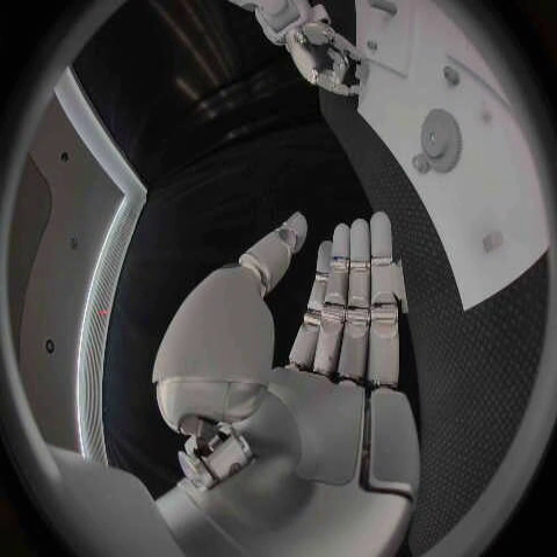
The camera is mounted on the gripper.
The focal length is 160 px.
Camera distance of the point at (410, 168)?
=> I'd estimate 6.8 in.
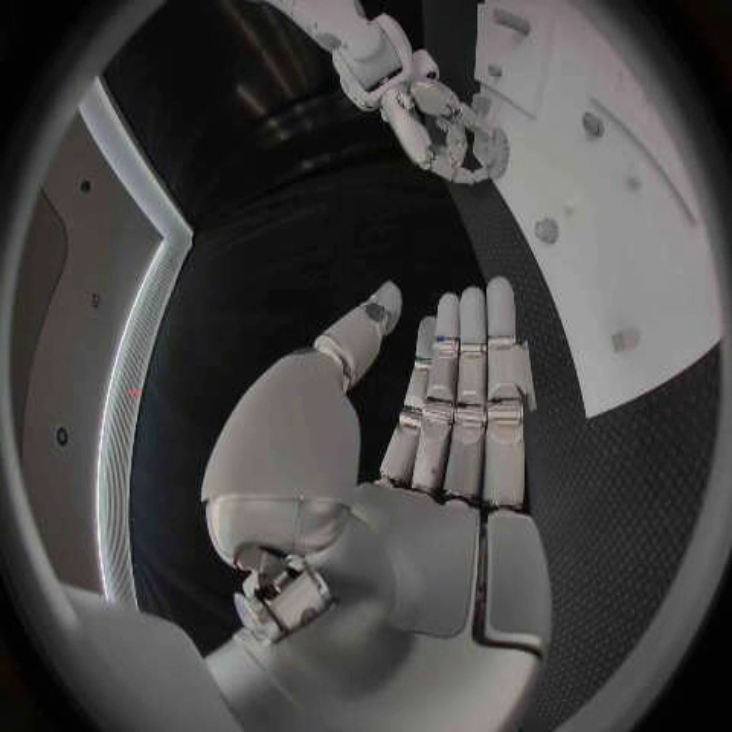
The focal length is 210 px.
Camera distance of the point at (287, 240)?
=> I'd estimate 40.8 in.
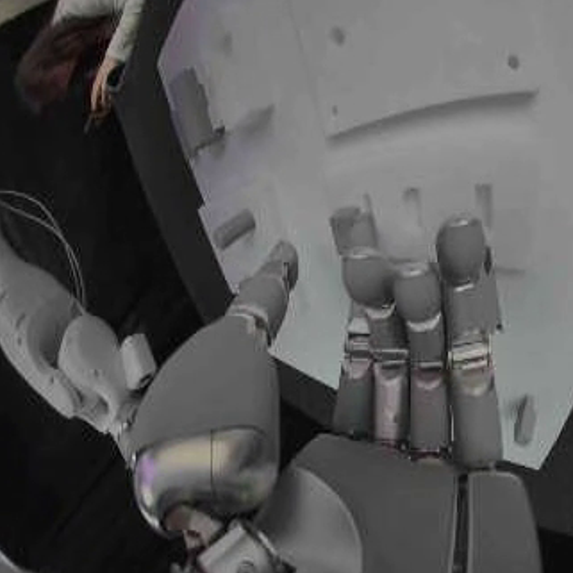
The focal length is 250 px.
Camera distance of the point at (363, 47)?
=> I'd estimate 3.6 in.
